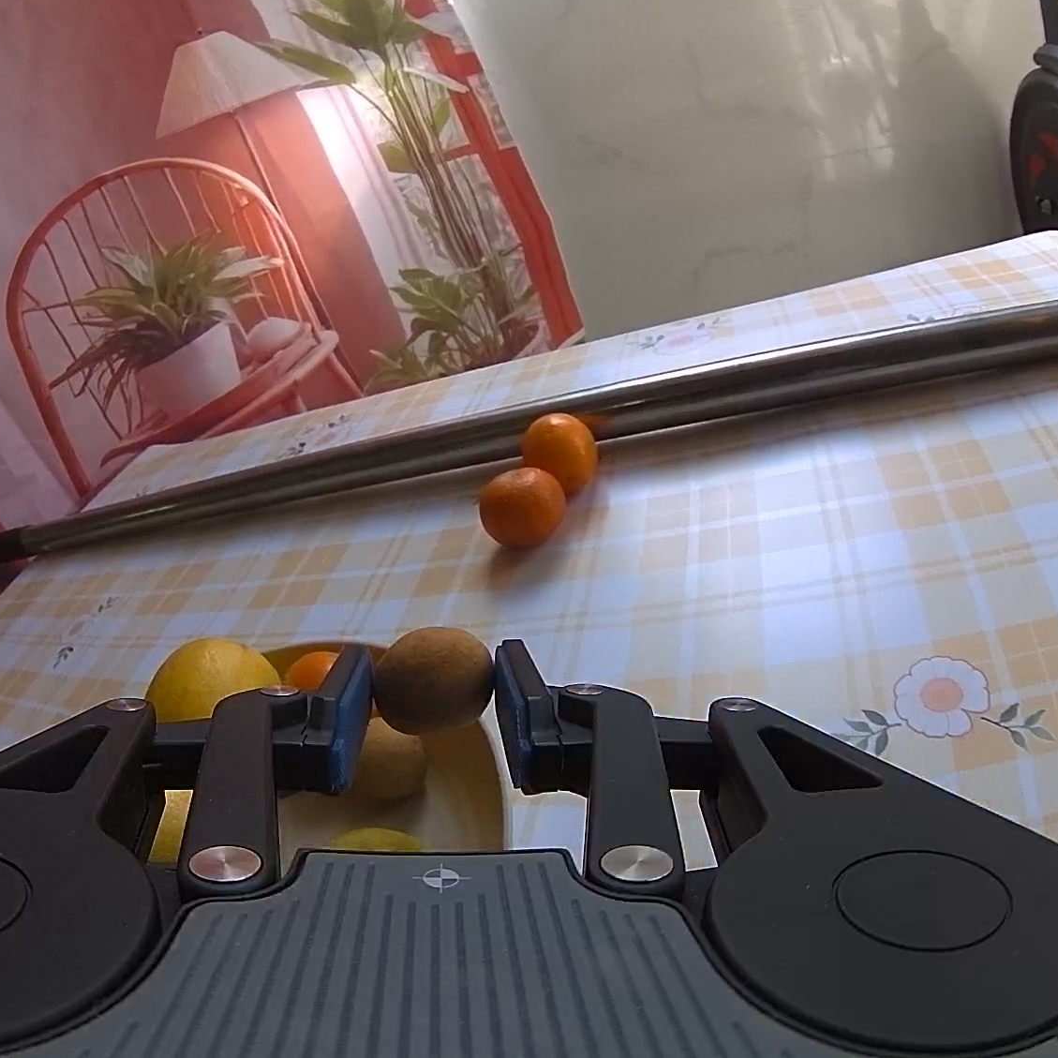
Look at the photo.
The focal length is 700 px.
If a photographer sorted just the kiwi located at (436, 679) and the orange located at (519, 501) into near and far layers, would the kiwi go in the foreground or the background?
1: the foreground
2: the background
1
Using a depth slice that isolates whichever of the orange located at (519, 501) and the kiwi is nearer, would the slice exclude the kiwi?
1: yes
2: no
2
